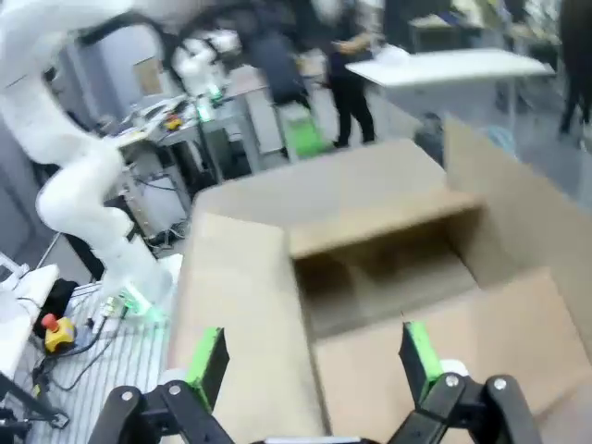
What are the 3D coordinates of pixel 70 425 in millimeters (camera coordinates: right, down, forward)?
(-485, 429, 544)

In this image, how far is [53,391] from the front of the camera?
0.628 meters

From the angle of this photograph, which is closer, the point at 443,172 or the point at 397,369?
the point at 397,369

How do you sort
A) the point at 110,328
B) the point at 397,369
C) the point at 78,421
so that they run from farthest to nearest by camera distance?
the point at 110,328, the point at 78,421, the point at 397,369

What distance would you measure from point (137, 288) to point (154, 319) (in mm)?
94

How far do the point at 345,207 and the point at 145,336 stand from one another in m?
0.561

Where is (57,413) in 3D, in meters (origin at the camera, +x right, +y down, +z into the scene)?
(-0.523, 0.409, 0.550)

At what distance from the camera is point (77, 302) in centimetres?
93.8

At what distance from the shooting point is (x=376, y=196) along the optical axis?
64.5 cm

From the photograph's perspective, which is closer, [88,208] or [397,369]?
[397,369]

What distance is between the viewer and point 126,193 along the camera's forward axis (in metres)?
2.933

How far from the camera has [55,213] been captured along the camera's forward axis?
559 mm

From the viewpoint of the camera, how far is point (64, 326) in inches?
29.47

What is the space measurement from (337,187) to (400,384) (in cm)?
52.4

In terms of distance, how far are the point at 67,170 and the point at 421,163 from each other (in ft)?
2.507

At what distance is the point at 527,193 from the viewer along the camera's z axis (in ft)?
0.955

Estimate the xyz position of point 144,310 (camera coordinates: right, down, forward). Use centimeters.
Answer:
(-37.6, 20.2, 80.5)

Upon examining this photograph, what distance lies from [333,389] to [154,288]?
0.688 metres

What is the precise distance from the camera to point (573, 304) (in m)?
0.220

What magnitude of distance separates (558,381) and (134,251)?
84.6 centimetres

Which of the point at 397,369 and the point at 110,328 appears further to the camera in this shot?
the point at 110,328

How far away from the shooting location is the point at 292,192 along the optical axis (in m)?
0.770

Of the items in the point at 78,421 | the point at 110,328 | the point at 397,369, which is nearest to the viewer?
the point at 397,369
